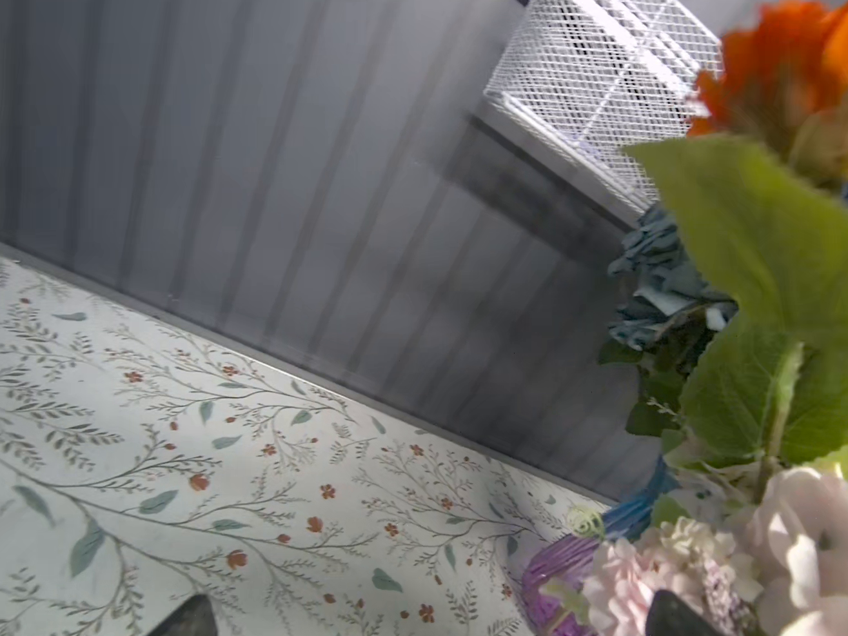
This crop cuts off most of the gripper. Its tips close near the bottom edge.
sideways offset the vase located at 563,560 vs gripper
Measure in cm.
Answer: Just about 13.8 centimetres right.
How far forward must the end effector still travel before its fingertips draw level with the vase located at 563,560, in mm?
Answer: About 244 millimetres along the axis.
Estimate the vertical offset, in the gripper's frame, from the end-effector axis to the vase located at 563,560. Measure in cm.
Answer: Move 26.6 centimetres down.
